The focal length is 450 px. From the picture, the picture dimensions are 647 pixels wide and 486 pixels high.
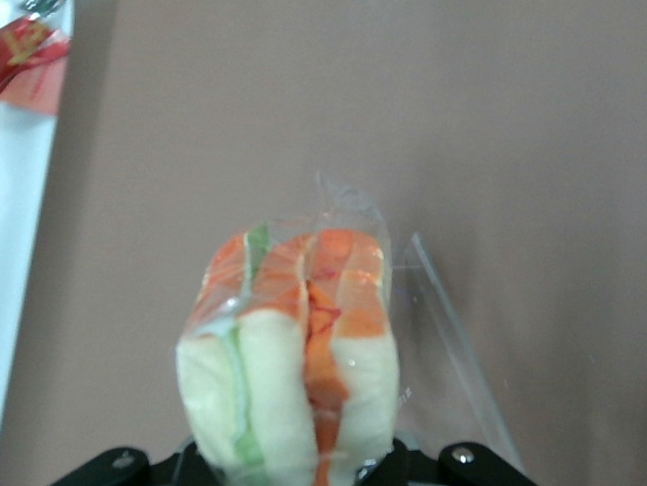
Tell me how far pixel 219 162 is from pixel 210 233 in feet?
0.233

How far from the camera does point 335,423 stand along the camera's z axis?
94 millimetres

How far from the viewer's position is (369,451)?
0.095 m

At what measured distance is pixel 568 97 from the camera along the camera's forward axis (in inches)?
15.55

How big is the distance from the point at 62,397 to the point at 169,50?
0.370m

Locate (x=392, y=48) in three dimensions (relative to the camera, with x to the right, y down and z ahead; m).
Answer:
(0.065, -0.184, 0.427)

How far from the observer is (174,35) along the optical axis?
1.536ft

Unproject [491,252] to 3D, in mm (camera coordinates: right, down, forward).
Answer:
(150, 8, 396)

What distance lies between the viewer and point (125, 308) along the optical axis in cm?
45.4

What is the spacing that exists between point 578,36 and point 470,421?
1.167ft

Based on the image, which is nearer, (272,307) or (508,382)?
(272,307)

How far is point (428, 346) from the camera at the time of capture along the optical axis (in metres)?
0.400

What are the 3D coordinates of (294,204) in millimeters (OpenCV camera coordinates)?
(-28, -37, 432)

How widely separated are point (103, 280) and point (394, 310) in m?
0.294

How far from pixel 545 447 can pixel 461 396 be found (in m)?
0.081

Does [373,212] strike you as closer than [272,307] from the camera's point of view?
No

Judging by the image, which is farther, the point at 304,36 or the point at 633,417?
the point at 304,36

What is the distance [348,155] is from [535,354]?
24.5 cm

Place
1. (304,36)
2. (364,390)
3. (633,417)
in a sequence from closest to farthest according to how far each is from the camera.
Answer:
(364,390), (633,417), (304,36)

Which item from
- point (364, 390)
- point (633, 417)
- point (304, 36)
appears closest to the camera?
point (364, 390)

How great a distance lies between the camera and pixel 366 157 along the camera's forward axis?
42.3 cm

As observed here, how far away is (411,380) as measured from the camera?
39.9 centimetres

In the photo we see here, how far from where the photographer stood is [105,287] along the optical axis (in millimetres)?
460
